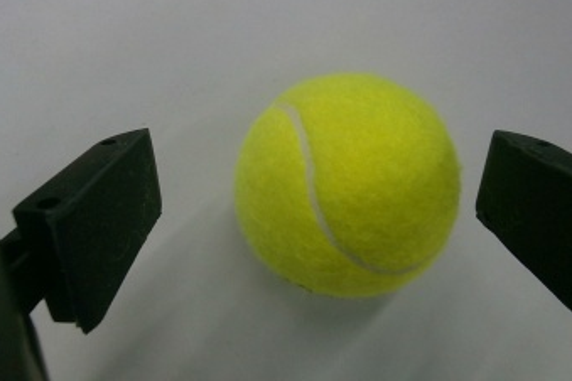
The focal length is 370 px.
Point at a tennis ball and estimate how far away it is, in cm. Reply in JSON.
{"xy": [348, 166], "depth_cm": 8.3}
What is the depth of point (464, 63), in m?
0.180
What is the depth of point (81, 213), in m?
0.065
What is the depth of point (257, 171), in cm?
9.2
